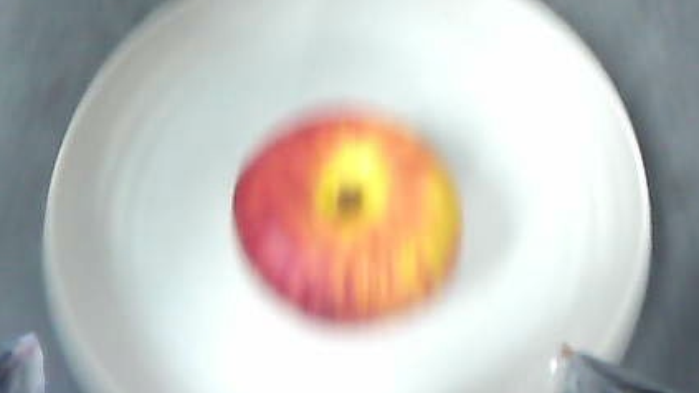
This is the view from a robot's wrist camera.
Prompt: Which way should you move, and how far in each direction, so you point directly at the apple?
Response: right 0.5 inches, up 0.1 inches

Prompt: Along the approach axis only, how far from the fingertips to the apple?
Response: approx. 3.0 inches

